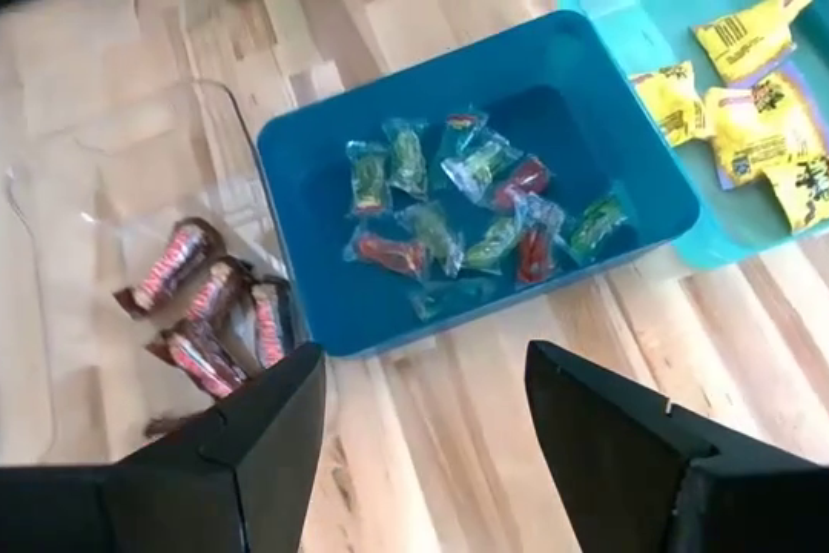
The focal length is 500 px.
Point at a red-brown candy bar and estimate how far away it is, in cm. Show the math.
Position in the image: (197, 245)
Edge pixels: (121, 306), (212, 227)
Size in the image = √((212 - 121)² + (306 - 227)²) = 121 px
Actual size ≈ 9.2 cm
Depth = focal length · actual size / size in the image = 500 · 9.2 / 121 = 38.0 cm
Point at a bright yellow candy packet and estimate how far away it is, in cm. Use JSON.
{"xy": [746, 40], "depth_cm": 37.7}
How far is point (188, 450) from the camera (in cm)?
6.1
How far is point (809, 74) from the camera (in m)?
0.39
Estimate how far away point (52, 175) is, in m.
0.47
